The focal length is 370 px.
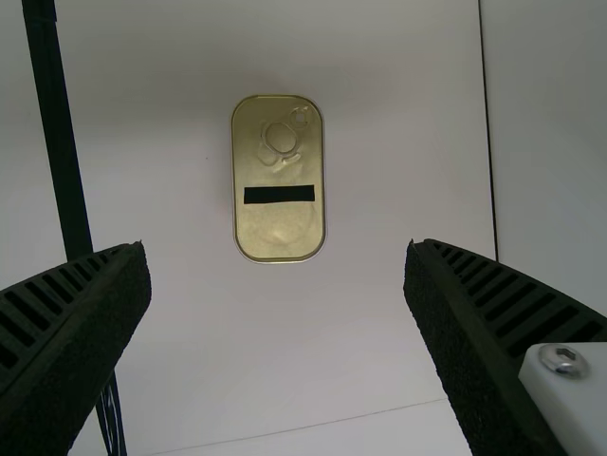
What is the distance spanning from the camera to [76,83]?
0.824ft

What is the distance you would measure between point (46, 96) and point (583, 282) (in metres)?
0.377

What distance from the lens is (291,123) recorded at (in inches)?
8.89

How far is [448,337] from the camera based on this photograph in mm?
84

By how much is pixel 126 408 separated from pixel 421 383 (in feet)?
0.743

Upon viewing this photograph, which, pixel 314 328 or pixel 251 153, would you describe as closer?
pixel 251 153

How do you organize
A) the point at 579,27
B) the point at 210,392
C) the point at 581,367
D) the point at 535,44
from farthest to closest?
1. the point at 210,392
2. the point at 535,44
3. the point at 579,27
4. the point at 581,367

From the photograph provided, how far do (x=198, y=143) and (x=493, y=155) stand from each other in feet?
0.737

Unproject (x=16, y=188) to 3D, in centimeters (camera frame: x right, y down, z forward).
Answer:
(-19.6, -2.6, 25.1)

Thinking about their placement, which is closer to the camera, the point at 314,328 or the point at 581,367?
the point at 581,367

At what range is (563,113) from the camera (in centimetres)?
22.5

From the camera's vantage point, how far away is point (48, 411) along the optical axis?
6.5cm

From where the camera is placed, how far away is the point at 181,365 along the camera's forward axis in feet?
0.897

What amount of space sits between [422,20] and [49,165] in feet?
0.942

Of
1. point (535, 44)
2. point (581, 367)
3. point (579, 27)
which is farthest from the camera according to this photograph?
point (535, 44)

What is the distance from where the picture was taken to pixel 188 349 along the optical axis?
0.273 metres

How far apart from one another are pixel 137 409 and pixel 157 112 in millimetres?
216

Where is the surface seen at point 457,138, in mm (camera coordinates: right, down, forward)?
(119, -69, 287)

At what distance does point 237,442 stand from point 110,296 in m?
0.242

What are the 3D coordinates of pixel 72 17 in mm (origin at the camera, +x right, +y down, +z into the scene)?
(-156, -141, 248)

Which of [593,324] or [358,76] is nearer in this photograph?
[593,324]

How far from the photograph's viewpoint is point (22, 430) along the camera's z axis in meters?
0.060

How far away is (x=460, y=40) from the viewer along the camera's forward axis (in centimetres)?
28.2
